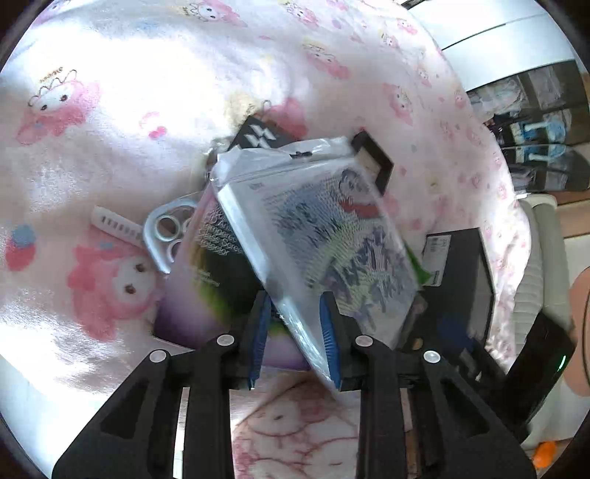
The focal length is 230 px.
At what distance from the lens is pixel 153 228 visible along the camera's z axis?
0.12m

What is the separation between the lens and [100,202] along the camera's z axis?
0.353ft

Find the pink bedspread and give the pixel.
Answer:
(110,110)

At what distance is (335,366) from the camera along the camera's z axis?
2.94 inches

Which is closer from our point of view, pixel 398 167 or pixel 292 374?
pixel 292 374

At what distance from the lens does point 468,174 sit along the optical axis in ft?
1.91

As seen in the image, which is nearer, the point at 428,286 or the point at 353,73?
the point at 353,73

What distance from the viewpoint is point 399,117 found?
0.32 meters

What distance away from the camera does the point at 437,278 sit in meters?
0.30

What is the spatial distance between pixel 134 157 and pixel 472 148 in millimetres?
945

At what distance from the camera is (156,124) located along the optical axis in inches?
5.21

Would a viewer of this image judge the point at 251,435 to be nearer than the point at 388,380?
No

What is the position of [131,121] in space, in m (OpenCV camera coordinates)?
(-0.121, -0.090, 0.119)

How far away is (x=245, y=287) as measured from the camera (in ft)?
0.43

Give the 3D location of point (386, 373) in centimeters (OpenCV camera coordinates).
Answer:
(3.0, 4.3, 6.0)

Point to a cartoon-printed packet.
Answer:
(331, 235)

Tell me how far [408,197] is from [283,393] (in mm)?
311

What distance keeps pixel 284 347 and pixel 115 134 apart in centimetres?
19.2

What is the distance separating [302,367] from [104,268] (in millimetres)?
143
